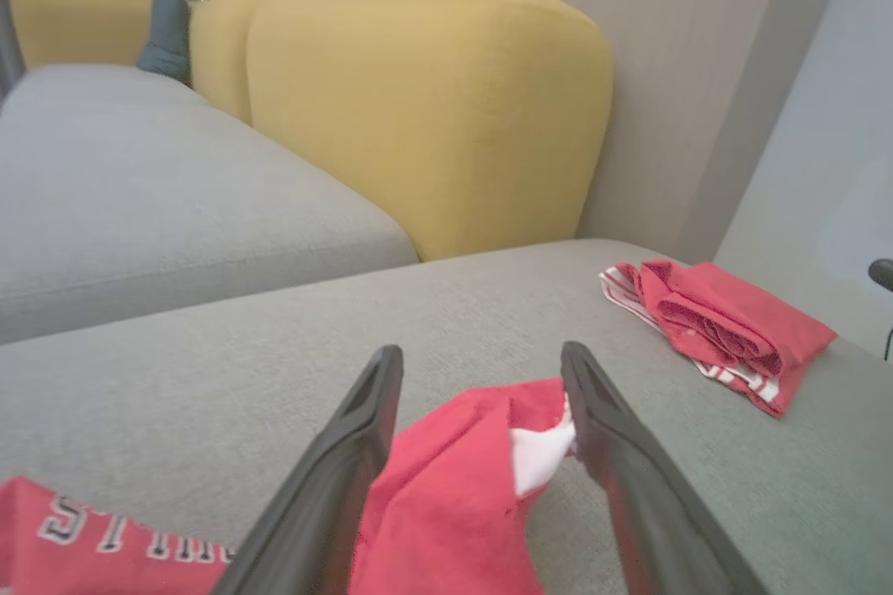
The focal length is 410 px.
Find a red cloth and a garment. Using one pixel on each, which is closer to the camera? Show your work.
Red cloth: pixel (35, 552), depth ≈ 9.7 cm
Garment: pixel (753, 342), depth ≈ 31.3 cm
Comparison: 9.7 < 31.3
Closer: red cloth
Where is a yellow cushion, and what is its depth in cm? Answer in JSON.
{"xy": [435, 98], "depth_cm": 59.3}
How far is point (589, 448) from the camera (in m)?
0.085
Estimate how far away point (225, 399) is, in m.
0.233
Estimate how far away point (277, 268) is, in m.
0.509
